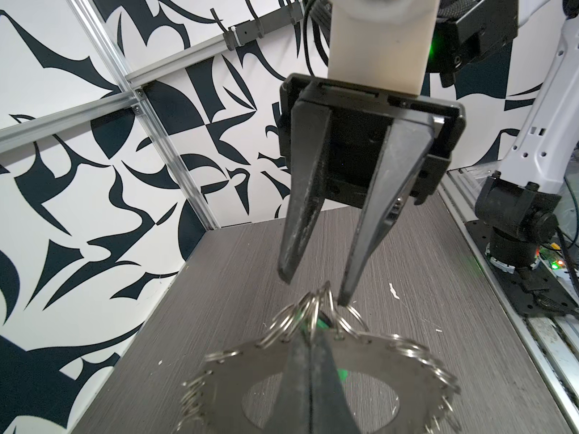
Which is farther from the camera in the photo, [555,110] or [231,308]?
[231,308]

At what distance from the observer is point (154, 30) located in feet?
1.920

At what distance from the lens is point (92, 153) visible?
0.574 meters

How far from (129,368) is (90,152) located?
0.439 meters

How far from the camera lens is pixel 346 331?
0.094m

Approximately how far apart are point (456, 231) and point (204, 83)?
2.236 feet

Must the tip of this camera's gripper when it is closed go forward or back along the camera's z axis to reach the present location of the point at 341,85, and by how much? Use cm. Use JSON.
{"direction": "forward", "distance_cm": 3.4}

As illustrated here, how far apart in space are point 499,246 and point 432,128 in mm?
375

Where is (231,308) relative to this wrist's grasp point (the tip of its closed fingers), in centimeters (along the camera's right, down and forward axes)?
(-12.9, 13.5, 44.2)

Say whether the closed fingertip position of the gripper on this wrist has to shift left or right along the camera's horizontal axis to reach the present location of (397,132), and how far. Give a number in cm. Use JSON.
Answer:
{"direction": "right", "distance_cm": 4.4}

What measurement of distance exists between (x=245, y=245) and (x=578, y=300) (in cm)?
65.5

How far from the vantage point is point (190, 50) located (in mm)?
576

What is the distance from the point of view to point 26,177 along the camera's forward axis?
0.472 m

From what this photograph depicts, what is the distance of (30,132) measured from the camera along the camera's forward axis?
46.5 centimetres

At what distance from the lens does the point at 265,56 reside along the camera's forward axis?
0.568m

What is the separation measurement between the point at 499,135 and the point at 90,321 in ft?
3.328

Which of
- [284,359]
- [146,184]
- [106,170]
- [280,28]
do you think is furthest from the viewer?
[146,184]

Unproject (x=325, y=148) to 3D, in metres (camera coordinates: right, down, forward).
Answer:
(0.020, -0.034, 0.124)

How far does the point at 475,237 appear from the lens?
43.9 centimetres

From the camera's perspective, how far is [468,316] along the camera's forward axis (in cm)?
35.1

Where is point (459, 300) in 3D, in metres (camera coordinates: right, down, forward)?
(0.273, 0.125, 0.372)

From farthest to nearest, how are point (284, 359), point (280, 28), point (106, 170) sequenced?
1. point (106, 170)
2. point (280, 28)
3. point (284, 359)

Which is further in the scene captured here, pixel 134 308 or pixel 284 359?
pixel 134 308

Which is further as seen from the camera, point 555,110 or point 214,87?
point 214,87

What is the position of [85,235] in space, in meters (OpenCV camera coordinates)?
(-0.427, 0.035, 0.546)

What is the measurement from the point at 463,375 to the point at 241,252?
52.5cm

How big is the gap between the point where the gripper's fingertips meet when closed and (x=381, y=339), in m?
0.030
